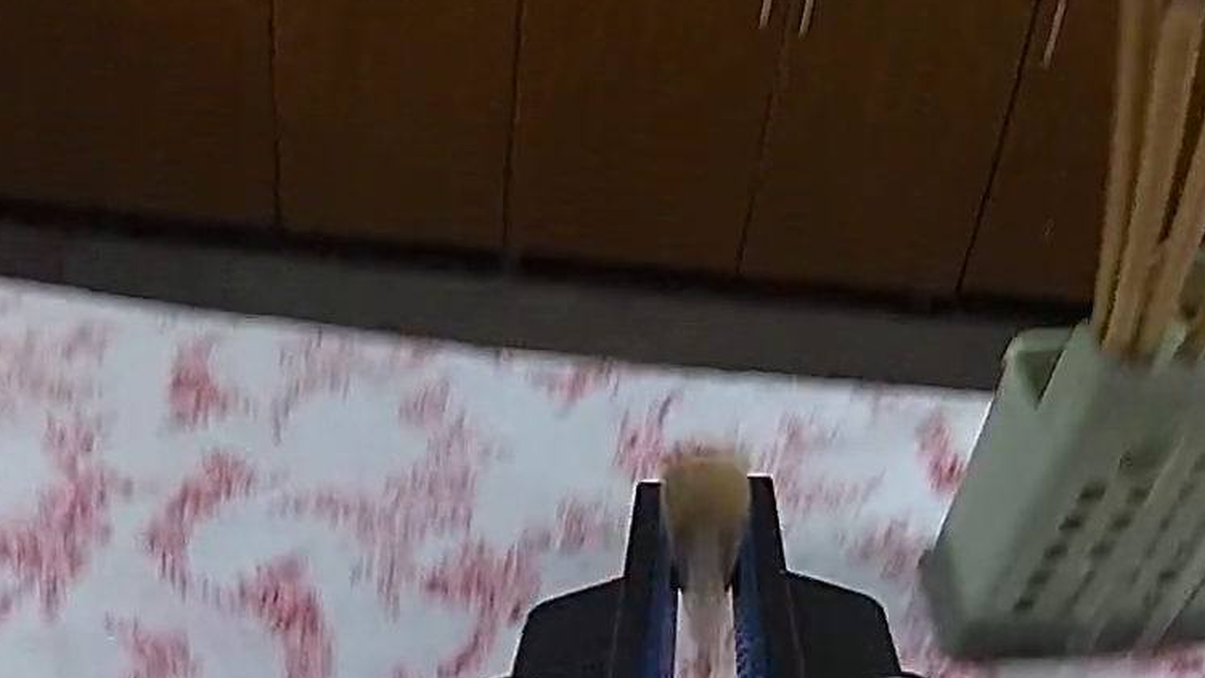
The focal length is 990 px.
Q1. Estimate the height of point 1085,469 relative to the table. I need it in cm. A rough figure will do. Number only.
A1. 10

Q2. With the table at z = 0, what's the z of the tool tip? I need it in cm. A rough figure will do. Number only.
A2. 18

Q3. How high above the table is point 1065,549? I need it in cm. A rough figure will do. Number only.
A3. 6

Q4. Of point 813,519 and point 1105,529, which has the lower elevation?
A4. point 813,519

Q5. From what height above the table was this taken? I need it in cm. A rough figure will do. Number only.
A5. 28

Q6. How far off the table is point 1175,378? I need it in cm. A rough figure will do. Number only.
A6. 14

